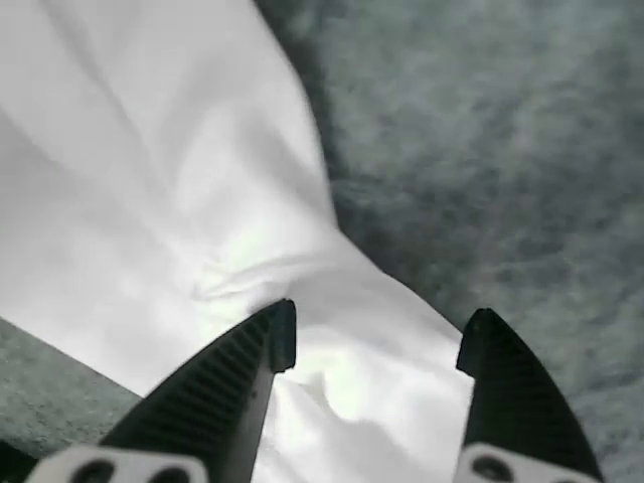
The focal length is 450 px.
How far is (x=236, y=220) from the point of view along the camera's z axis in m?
0.120

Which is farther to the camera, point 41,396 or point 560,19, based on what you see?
point 41,396

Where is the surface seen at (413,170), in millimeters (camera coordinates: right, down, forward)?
(20, -18, 114)

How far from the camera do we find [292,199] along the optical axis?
11.4 cm

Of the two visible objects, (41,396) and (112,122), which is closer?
(112,122)

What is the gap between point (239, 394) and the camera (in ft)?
0.306

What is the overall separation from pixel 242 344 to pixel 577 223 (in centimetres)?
9.1

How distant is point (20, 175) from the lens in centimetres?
12.6

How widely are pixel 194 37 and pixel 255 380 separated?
0.249ft

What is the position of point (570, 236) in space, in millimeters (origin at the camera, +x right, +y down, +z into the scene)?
(64, -1, 122)

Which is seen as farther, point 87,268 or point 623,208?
point 87,268

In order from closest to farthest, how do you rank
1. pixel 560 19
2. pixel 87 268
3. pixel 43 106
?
pixel 560 19 < pixel 43 106 < pixel 87 268

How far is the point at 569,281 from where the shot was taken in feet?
0.430

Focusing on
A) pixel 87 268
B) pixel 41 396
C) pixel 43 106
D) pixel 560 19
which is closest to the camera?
pixel 560 19

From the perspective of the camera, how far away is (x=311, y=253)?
125 millimetres

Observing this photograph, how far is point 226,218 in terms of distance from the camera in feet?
0.397

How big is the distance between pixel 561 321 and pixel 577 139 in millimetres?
62

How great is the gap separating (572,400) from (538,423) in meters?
0.097

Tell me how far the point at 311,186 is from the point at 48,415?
0.603ft

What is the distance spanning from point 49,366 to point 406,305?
14.9 cm

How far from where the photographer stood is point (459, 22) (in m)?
0.094

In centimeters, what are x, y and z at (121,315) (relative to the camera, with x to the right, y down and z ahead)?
(-7.3, 2.5, 15.8)

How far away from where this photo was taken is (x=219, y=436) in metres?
0.083
